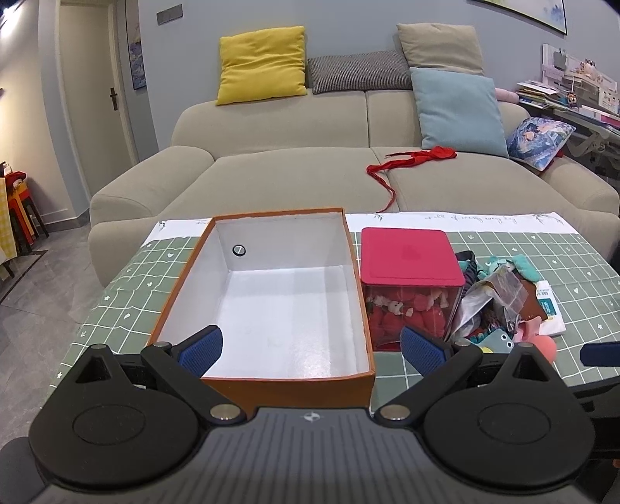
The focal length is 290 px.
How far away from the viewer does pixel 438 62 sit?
1078 millimetres

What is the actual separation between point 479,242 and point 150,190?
991 mm

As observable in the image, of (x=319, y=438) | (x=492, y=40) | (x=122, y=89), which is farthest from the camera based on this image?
(x=122, y=89)

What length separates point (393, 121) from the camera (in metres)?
1.183

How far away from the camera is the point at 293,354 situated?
0.367 meters

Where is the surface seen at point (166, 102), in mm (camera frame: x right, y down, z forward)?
(-844, -904, 1355)

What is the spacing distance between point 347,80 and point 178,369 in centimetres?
139.3

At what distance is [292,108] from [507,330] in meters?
1.238

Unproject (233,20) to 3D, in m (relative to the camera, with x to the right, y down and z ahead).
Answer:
(-0.408, -1.247, 1.096)

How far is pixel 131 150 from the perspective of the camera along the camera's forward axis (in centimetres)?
248.0

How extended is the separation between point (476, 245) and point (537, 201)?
0.457 m

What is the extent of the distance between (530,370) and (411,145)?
132.0 centimetres

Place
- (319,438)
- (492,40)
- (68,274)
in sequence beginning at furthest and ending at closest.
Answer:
(68,274) → (492,40) → (319,438)

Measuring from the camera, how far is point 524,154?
3.157 ft

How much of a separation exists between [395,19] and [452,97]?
543 millimetres

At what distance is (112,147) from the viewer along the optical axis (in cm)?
219.6

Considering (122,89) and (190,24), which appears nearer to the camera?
(190,24)

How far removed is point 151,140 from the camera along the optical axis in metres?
2.426

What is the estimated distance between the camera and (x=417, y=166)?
0.894m

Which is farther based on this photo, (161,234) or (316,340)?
(161,234)

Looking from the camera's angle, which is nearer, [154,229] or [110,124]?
[154,229]

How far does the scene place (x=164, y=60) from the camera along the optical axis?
1204 millimetres

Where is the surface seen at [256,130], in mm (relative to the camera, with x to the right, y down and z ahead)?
(-254, -592, 1238)
